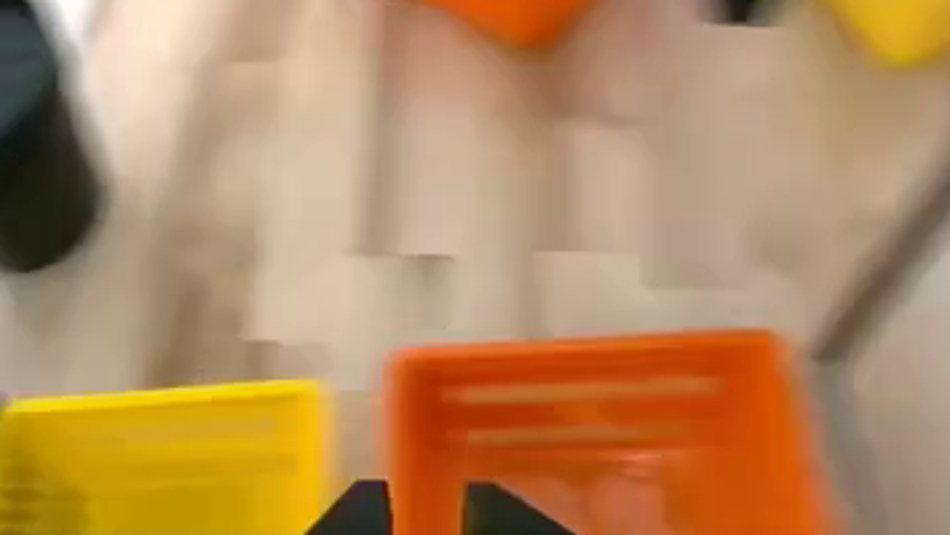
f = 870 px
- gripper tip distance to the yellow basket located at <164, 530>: 8.6 in.
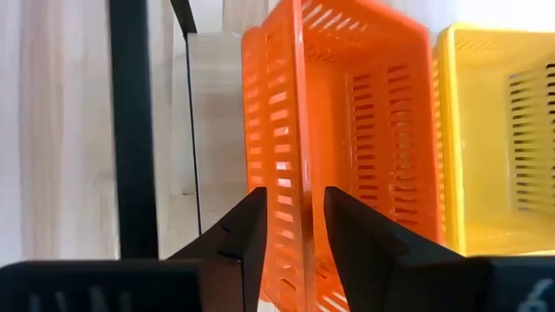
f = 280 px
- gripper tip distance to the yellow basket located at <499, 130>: 9.5 in.
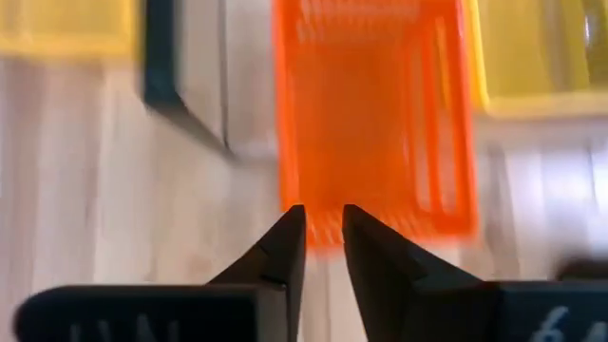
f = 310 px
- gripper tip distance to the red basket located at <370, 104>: 5.7 in.
